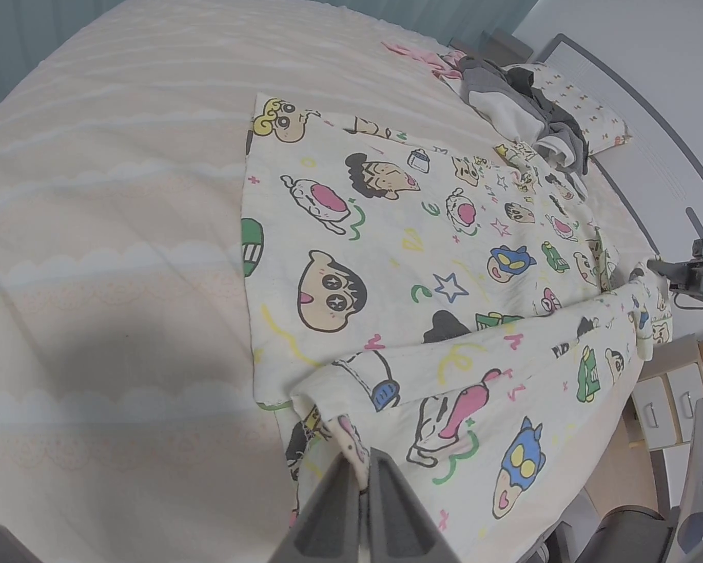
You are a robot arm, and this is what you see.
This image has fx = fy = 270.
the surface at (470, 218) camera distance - 23.9 centimetres
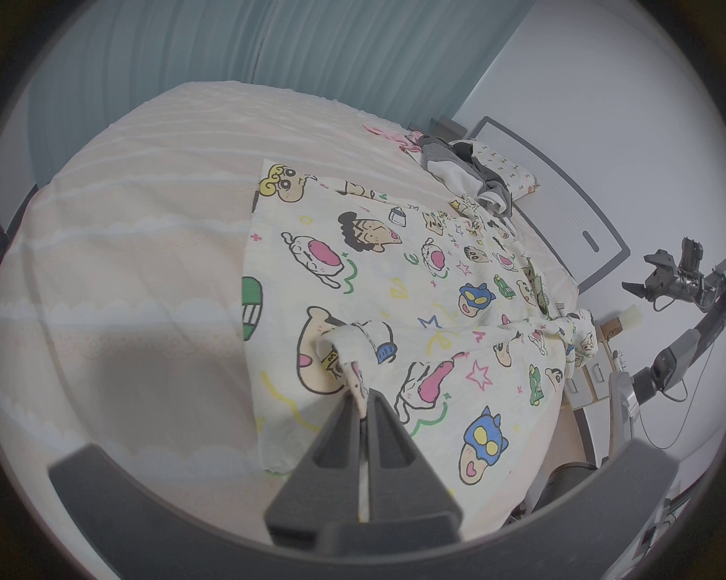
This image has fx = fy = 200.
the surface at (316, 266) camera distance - 13.9 centimetres
